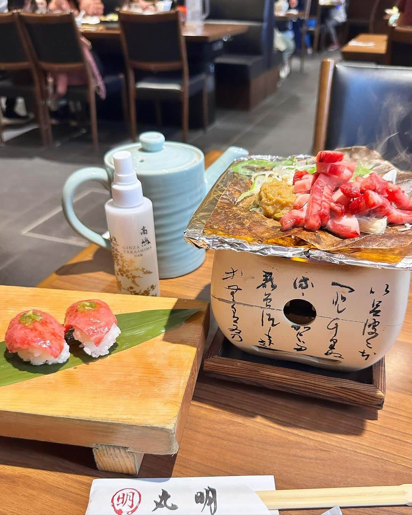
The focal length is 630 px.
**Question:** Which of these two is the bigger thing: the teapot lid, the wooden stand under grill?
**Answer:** bigger is the wooden stand under grill

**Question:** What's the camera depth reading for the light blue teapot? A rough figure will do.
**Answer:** That's 62 cm.

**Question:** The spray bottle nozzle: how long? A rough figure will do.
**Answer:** About 5 cm, I think.

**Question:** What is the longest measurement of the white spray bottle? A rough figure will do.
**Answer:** close to 13 cm

